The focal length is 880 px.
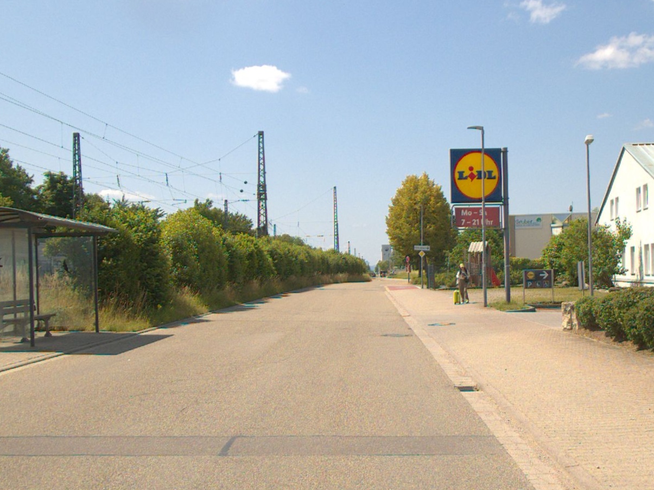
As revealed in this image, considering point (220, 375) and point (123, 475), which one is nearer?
point (123, 475)

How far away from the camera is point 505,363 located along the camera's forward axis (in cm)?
1447

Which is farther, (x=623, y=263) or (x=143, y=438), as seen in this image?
(x=623, y=263)

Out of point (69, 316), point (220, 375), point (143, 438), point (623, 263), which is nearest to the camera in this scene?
point (143, 438)

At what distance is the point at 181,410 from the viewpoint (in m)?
10.1

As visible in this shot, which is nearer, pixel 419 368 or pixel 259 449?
pixel 259 449

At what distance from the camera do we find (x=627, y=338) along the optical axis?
15.9 meters

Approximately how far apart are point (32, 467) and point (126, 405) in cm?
329

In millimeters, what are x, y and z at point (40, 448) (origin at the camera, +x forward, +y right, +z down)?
(8065, -2586, 1760)

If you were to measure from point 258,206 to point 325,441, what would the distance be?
67.7m

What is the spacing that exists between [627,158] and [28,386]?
38543 millimetres

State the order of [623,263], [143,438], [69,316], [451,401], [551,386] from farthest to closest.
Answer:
[623,263]
[69,316]
[551,386]
[451,401]
[143,438]

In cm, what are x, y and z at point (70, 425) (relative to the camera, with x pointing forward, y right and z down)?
(926, -266, 179)

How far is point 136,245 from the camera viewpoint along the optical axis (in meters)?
25.4

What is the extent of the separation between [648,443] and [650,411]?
164cm

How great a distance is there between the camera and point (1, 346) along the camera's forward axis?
1877 centimetres

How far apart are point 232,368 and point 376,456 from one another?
7540 millimetres

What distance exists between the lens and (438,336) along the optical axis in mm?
21550

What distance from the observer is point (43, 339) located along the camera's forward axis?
20733mm

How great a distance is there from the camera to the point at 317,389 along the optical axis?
12.0 metres

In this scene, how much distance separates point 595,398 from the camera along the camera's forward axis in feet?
34.1

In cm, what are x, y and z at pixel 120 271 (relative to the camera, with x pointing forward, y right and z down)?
(2388, -553, 68)

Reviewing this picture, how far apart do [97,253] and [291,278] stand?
44.0 metres
